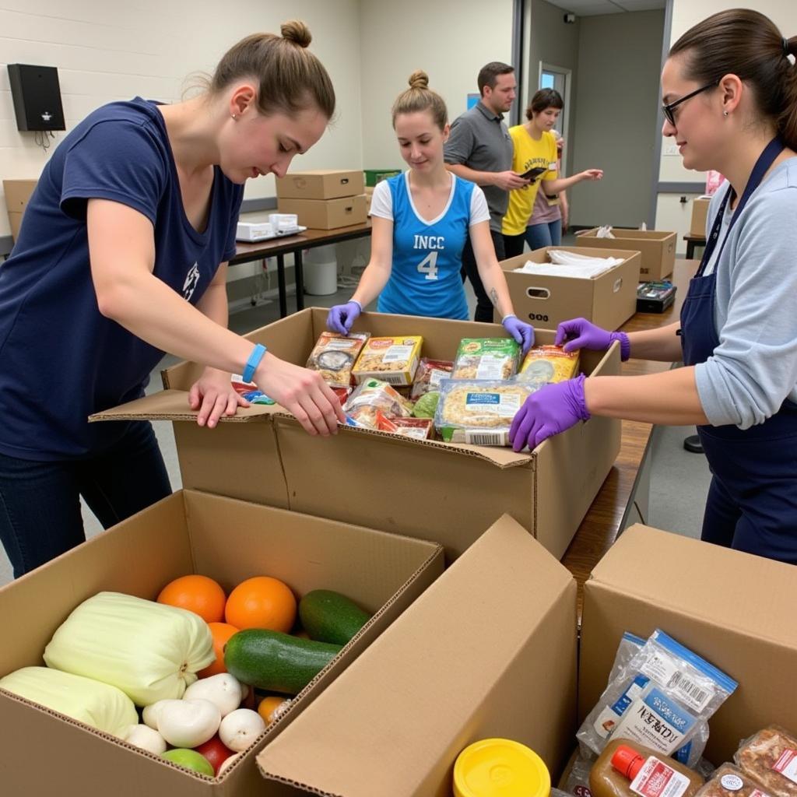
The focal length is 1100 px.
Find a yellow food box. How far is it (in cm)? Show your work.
Pixel: (389, 359)
Edges: (352, 371), (420, 351)
Span in the image = √((420 - 352)² + (371 - 351)²) = 71 px
Physical span ≈ 14.9 cm
Distance from the camera = focal length × physical span / span in the image = 1100 × 14.9 / 71 = 230.8 cm
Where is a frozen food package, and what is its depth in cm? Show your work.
Pixel: (659, 700)
Edges: (576, 734), (725, 673)
Span in the image = √((725 - 576)² + (734 - 673)²) = 161 px
Physical span ≈ 21.7 cm
Distance from the camera = focal length × physical span / span in the image = 1100 × 21.7 / 161 = 148.3 cm
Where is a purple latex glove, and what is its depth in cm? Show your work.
Pixel: (549, 412)
Edges: (509, 441), (584, 387)
Span in the image = √((584 - 509)² + (441 - 387)²) = 92 px
Physical span ≈ 14.1 cm
Distance from the camera = focal length × physical span / span in the image = 1100 × 14.1 / 92 = 168.6 cm
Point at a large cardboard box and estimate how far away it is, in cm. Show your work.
Pixel: (388, 459)
Edges: (97, 416), (603, 479)
Span in the image = √((603 - 97)² + (479 - 416)²) = 510 px
Physical span ≈ 83.7 cm
Distance from the camera = focal length × physical span / span in the image = 1100 × 83.7 / 510 = 180.5 cm
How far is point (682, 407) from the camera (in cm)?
169.3
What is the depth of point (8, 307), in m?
1.831
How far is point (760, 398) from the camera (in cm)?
163.5
